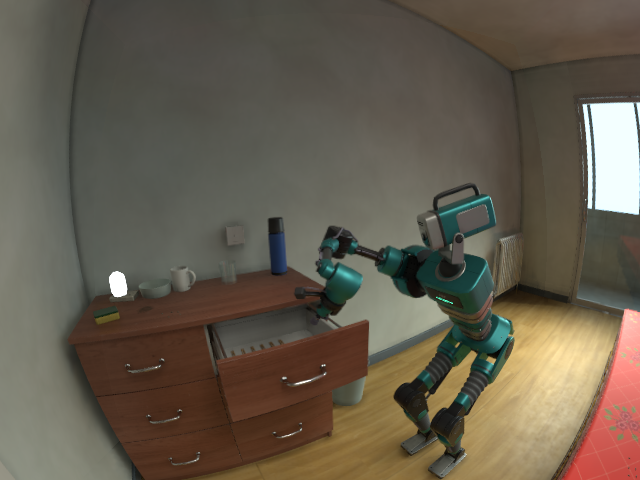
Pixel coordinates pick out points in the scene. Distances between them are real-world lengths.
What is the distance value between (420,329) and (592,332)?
5.638 ft

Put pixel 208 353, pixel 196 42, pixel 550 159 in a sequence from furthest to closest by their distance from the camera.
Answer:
1. pixel 550 159
2. pixel 196 42
3. pixel 208 353

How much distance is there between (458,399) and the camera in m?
0.847

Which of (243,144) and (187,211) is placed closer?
(187,211)

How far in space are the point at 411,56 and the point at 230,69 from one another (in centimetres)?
131.1

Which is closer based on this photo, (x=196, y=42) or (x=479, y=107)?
(x=196, y=42)

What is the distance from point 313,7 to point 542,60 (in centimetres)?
257.6

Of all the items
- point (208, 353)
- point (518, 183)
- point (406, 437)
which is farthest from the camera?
point (518, 183)

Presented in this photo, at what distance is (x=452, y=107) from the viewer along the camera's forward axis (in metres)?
1.984

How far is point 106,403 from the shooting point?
716 mm

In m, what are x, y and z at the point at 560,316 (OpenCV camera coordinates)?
(2.384, 0.758, 2.095)

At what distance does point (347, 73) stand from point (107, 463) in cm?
223.8

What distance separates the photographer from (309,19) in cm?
133.4

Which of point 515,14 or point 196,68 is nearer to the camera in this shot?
point 196,68

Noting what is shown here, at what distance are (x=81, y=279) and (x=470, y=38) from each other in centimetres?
336.2

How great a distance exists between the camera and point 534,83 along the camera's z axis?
7.478 ft

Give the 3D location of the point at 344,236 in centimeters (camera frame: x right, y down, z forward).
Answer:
(7.8, -1.1, 91.8)

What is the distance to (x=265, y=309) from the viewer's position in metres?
0.963

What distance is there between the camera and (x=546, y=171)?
7.951ft

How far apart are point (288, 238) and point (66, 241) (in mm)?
1073

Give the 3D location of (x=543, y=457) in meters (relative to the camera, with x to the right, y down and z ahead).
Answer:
(1.083, 1.054, 0.809)

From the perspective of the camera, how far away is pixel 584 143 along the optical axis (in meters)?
1.963

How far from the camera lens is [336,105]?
4.925ft
